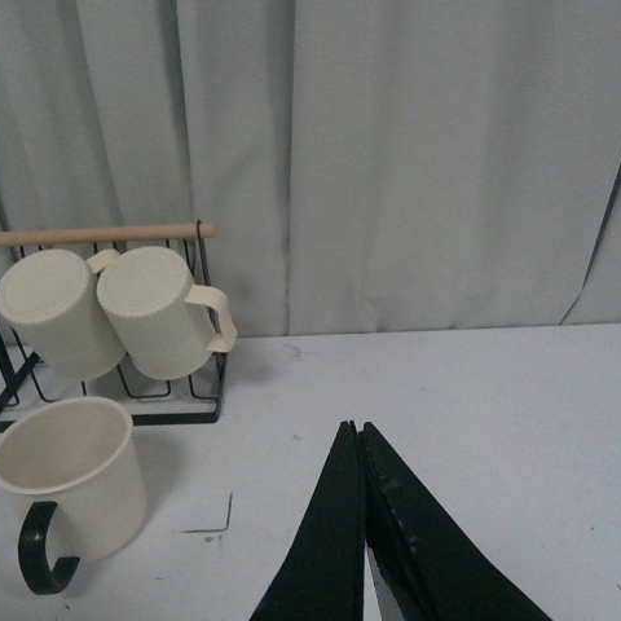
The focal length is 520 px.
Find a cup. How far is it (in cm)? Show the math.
Position in the image: (65, 462)
Edge pixels: (48, 405), (96, 559)
Apparent size = sqrt((96 - 48)**2 + (559 - 405)**2) = 161 px
Physical size ~ 11.7 cm
Depth = focal length * physical size / apparent size = 520 * 11.7 / 161 = 37.8 cm
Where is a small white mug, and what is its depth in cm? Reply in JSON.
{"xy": [44, 296], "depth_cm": 39.7}
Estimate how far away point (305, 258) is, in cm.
54.7
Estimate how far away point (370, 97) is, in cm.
45.6
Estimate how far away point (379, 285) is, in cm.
57.8
